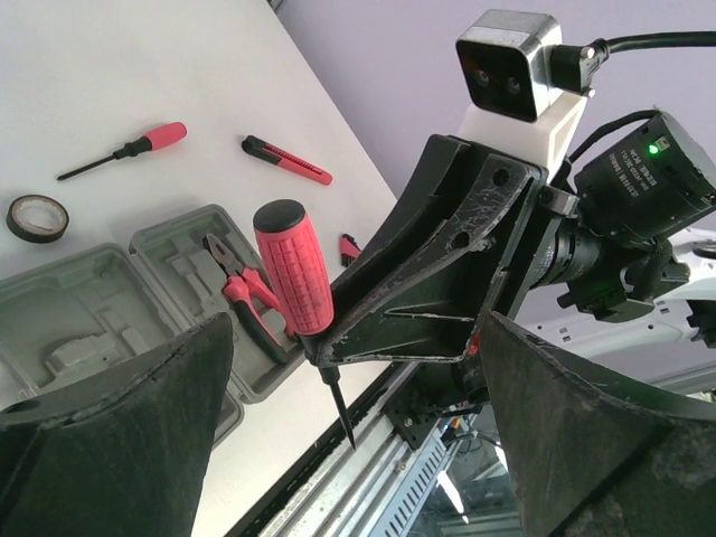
**Question:** If the red-handled screwdriver at x=289, y=248 were picked up and set down right beside the pliers at x=244, y=284, would it have moved mostly away from the camera or toward the camera?
**Answer:** away from the camera

**Question:** Plotting raw top-origin pixel (x, y) centers on a standard y-up chart, which point sits nearer the chart's bottom, the small screwdriver at x=170, y=133 or the red-handled screwdriver at x=289, y=248?
**Answer:** the small screwdriver

**Question:** Someone facing the camera is told to glance toward the small screwdriver at x=170, y=133. With 12 o'clock straight ahead, should they glance nearer 9 o'clock or 3 o'clock?
**Answer:** 3 o'clock

**Question:** If I tell someone standing where the camera is to look left of the small screwdriver at x=170, y=133 to find the red-handled screwdriver at x=289, y=248, is that correct advice?
**Answer:** no

